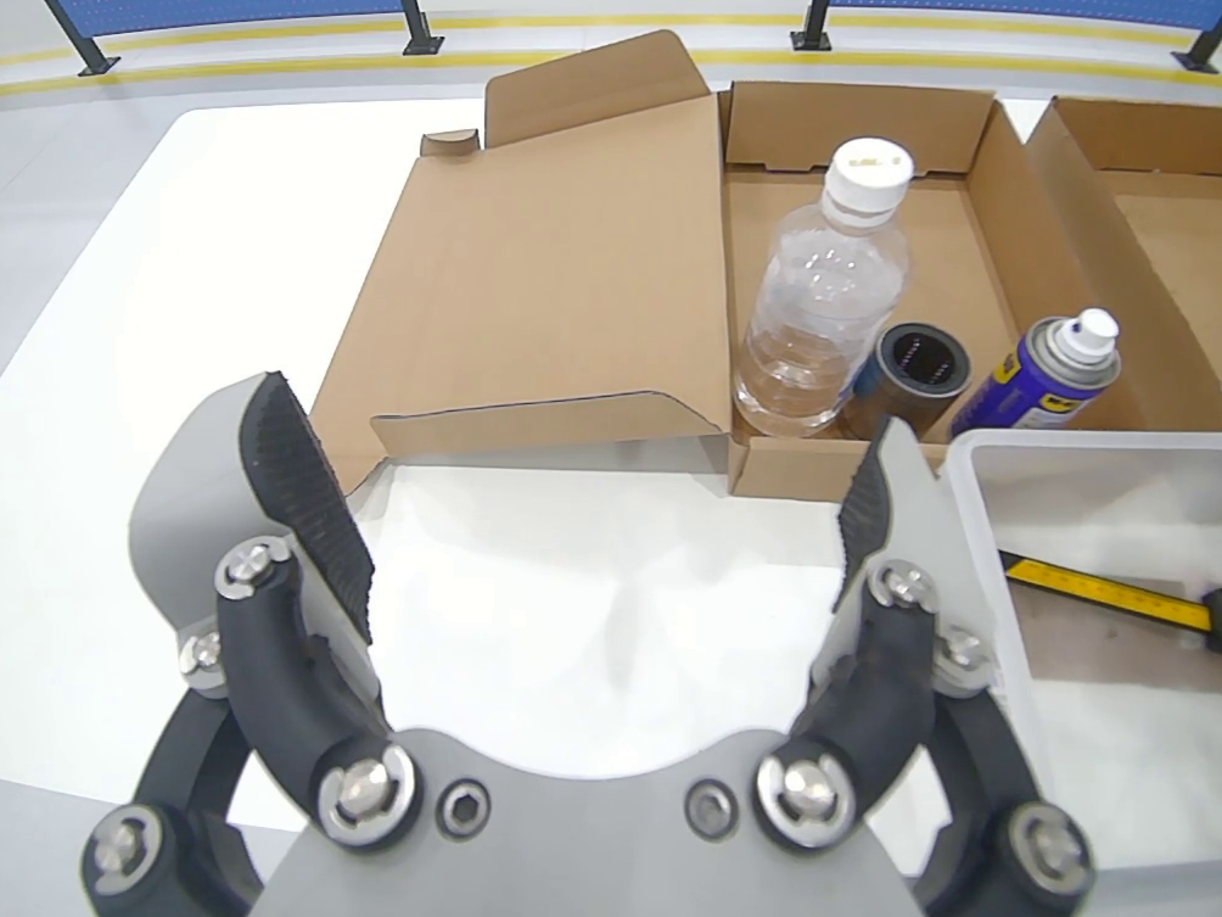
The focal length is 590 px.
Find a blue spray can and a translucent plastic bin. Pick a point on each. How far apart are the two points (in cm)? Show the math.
Blue spray can: pixel (1043, 372), depth ≈ 27.8 cm
Translucent plastic bin: pixel (982, 530), depth ≈ 23.5 cm
Gap in the image plane ≈ 9.0 cm
Depth gap = 27.8 - 23.5 = 4.3 cm
Total distance = √(gap in the image plane² + depth gap²) = √(9.0² + 4.3²) = 10.0 cm
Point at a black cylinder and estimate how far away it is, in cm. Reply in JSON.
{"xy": [919, 364], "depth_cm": 32.3}
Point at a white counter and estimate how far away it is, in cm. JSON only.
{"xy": [52, 434], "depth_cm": 39.3}
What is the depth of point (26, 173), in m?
1.94
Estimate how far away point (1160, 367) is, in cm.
34.0
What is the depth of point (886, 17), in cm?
208.2
